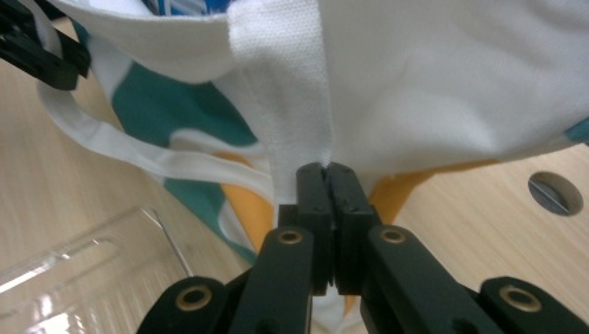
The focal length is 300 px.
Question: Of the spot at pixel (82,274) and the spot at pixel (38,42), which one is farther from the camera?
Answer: the spot at pixel (82,274)

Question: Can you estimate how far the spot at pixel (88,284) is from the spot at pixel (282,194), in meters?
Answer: 0.214 metres

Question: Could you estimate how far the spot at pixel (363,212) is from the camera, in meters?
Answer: 0.077 metres

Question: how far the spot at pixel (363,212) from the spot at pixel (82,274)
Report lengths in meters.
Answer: 0.268 metres

